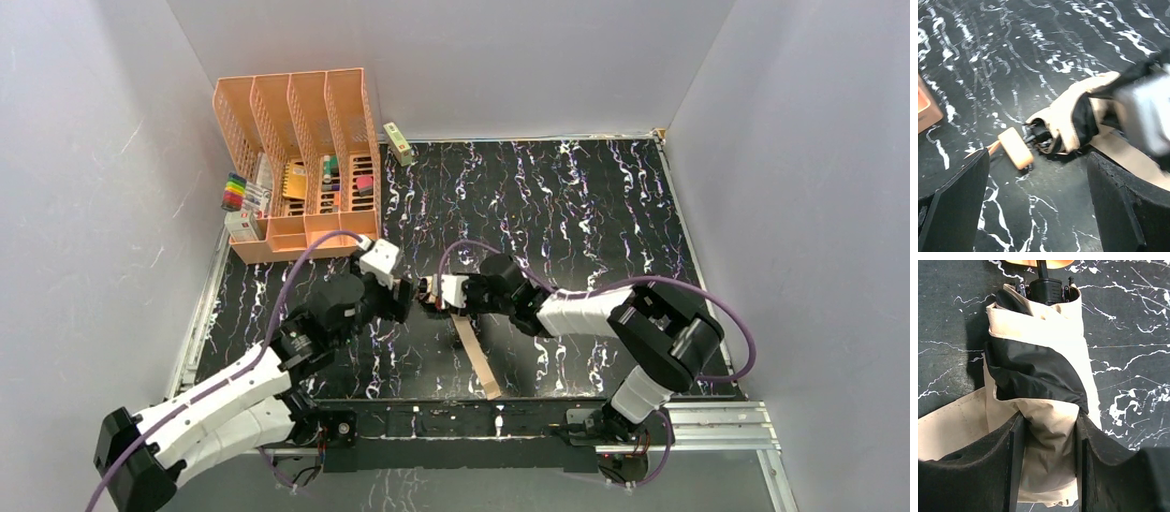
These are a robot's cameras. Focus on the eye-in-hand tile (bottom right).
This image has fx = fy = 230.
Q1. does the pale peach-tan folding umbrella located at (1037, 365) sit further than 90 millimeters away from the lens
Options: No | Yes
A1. Yes

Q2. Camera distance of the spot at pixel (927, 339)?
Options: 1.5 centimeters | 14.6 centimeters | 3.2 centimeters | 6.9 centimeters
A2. 14.6 centimeters

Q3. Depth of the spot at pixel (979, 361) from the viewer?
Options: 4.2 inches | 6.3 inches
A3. 6.3 inches

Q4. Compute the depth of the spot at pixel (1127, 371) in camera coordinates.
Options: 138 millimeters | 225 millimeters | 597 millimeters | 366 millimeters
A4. 225 millimeters

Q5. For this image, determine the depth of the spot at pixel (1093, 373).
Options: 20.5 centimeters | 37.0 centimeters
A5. 20.5 centimeters

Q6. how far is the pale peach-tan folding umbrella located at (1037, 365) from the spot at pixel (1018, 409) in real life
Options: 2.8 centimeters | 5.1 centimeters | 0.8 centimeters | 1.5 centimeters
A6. 2.8 centimeters

